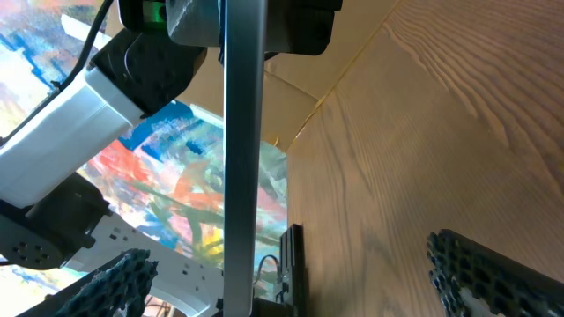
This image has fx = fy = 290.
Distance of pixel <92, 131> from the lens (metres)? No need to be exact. 0.23 metres.
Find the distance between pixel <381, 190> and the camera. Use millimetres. 443 millimetres.
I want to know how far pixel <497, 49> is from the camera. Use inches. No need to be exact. 14 inches.
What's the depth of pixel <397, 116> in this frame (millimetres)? 482 millimetres.
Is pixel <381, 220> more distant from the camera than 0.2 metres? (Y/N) Y.
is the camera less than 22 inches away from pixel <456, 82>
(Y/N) Y.
